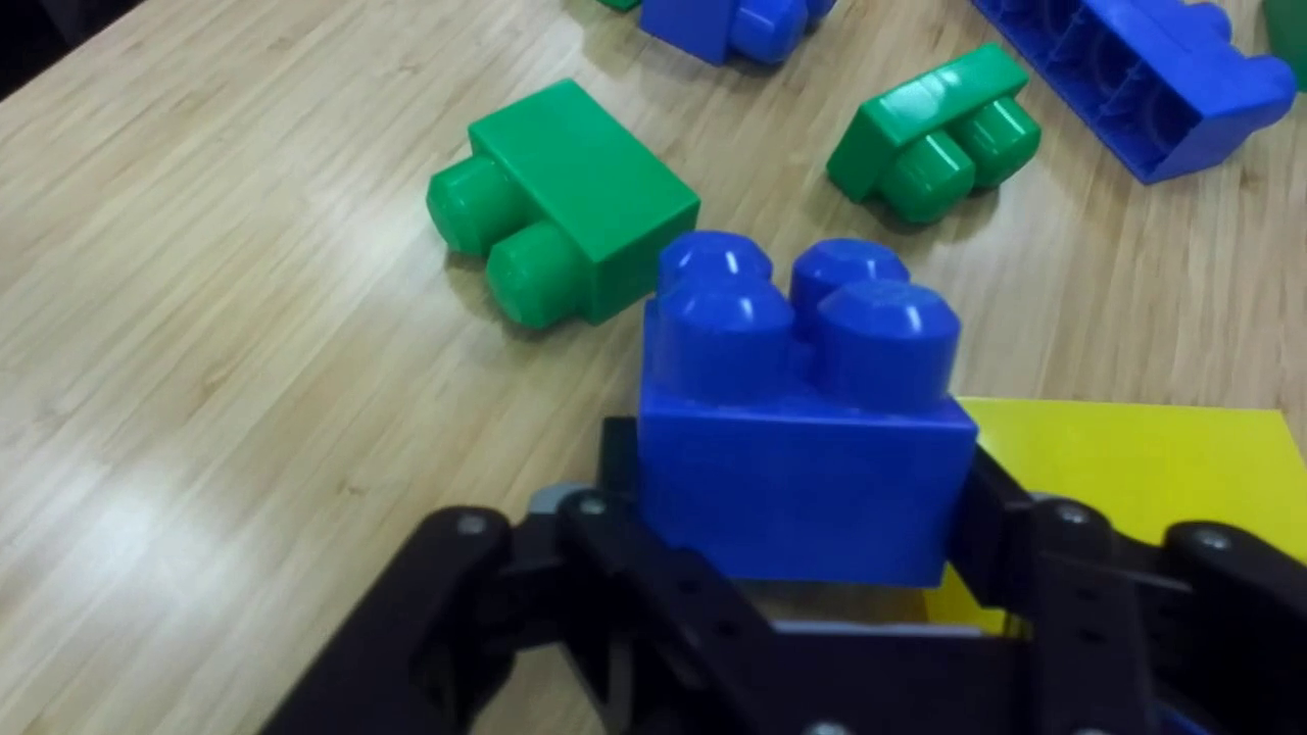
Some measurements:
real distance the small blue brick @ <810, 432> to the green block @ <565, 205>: 3.7 inches
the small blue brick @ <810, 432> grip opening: 2.4 inches
